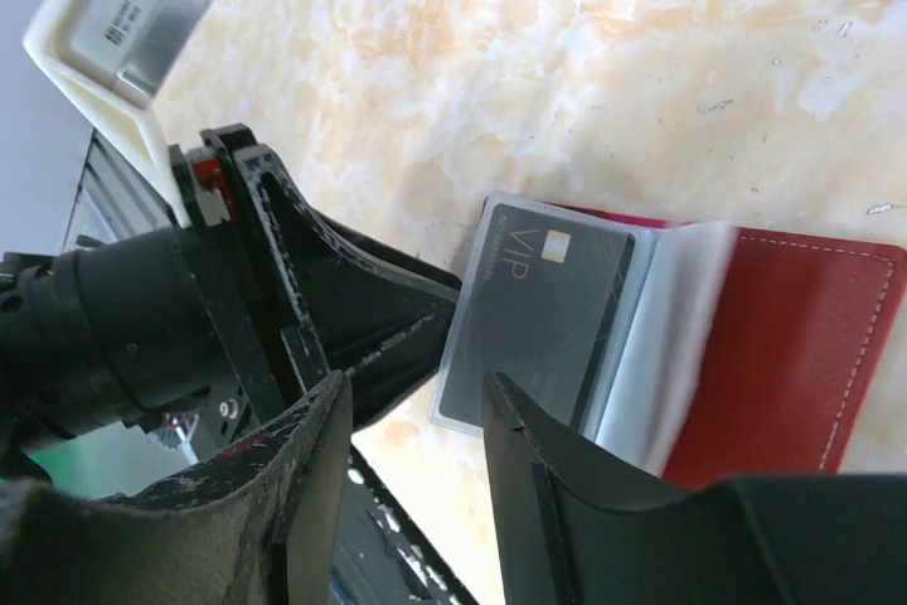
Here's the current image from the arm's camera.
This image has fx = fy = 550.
Input: Tell me the sideways distance I'd have to cover to line up with the grey VIP card. I need it in centimeters. Number only. Positive means right.
Output: 4.8
Input: Which direction and how far sideways to align the fingertips with the red cover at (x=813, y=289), in centimeters? Number only. Count right as positive.
Output: 12.6
Input: How far must the end effector move forward until its tips are level with the red cover, in centimeters? Number only.
Output: 3.5
